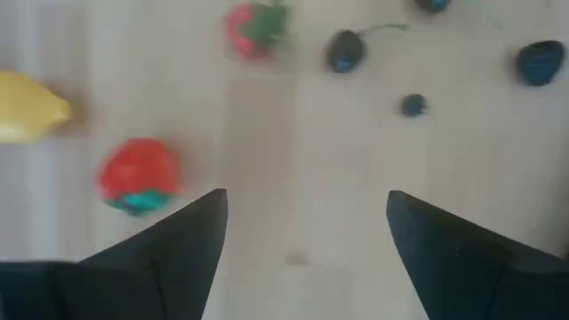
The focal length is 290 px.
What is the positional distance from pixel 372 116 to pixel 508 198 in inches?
4.41

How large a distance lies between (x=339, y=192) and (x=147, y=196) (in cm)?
12.3

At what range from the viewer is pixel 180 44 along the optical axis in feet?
0.637

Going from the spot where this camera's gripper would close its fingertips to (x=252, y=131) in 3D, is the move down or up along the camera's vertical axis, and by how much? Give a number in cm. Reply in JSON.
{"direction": "up", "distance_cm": 3.8}

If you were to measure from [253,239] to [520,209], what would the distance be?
0.189 metres

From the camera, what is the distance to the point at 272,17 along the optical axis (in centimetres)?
18.4

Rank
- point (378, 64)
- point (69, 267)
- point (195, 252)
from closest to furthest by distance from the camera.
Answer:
point (69, 267) → point (195, 252) → point (378, 64)

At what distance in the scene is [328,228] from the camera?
20.6cm

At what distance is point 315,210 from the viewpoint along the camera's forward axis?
0.205 metres

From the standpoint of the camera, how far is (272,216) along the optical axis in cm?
20.6

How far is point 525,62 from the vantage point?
185mm

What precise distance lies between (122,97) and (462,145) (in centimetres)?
23.6

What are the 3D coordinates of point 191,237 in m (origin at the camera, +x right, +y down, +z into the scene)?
(-0.023, 0.019, 0.070)

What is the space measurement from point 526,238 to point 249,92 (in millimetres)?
220

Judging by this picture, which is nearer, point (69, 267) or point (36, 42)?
point (69, 267)

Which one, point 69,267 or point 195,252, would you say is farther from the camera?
point 195,252

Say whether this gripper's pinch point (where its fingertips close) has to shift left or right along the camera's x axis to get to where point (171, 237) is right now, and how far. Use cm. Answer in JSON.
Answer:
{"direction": "left", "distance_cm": 3.7}

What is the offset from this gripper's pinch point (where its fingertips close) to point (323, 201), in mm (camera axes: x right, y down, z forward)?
(16, 10, 95)

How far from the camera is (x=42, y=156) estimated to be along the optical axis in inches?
8.09

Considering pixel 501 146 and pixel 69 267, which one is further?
pixel 501 146

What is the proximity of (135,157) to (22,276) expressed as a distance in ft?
0.471

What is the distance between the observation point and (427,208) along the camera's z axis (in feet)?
0.291

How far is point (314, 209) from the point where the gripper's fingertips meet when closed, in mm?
97

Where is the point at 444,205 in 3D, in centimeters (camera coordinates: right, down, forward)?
(11.1, 3.2, 20.1)

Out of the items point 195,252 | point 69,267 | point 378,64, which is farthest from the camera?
point 378,64

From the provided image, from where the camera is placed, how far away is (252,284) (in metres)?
0.213

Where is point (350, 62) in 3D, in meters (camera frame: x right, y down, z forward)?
(0.041, -0.061, 0.181)
